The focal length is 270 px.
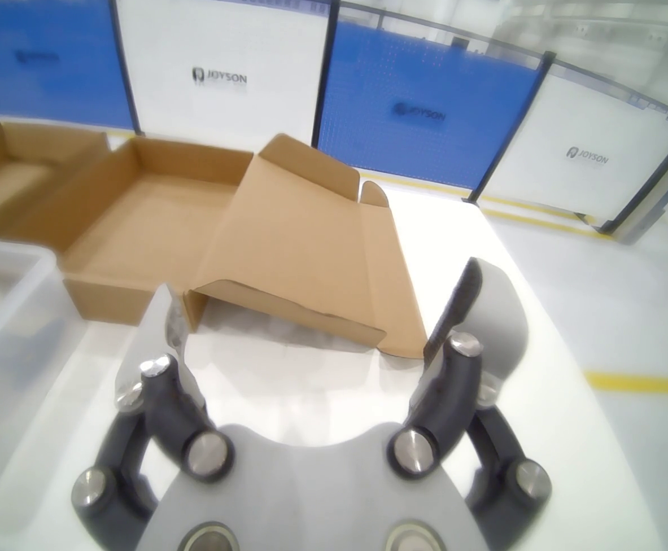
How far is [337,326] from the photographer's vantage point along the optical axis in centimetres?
26.7

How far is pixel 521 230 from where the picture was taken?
94.60 inches

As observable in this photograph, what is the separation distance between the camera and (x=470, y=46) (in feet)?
5.84

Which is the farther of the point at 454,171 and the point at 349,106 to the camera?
the point at 454,171

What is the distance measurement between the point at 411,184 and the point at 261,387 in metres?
2.53

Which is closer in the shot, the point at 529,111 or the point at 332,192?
the point at 332,192

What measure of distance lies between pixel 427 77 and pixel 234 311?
2.28 meters

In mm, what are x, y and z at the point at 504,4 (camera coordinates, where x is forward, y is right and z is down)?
(1632, 1123, -1772)

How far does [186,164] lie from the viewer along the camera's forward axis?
46.5cm

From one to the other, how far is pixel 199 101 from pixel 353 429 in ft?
8.28

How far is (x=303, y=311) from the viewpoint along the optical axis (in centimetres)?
25.3

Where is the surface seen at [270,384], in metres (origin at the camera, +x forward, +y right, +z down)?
(0.264, -0.063, 0.108)

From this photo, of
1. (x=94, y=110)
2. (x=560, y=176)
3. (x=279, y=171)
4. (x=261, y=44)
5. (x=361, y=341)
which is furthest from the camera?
(x=560, y=176)

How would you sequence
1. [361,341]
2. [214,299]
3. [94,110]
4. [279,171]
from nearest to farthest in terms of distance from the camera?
[361,341], [214,299], [279,171], [94,110]

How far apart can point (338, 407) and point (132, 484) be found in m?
0.22

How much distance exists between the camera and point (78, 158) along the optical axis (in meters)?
0.38

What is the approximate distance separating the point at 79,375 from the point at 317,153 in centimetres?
44.2

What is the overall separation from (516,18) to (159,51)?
2476 mm

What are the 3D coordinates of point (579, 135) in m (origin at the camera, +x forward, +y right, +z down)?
(2.189, 2.045, -1.166)

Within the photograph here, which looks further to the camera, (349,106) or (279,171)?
(349,106)

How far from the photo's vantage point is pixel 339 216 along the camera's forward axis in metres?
0.45

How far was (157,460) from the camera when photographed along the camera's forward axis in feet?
0.66

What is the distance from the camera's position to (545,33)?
5.661 feet
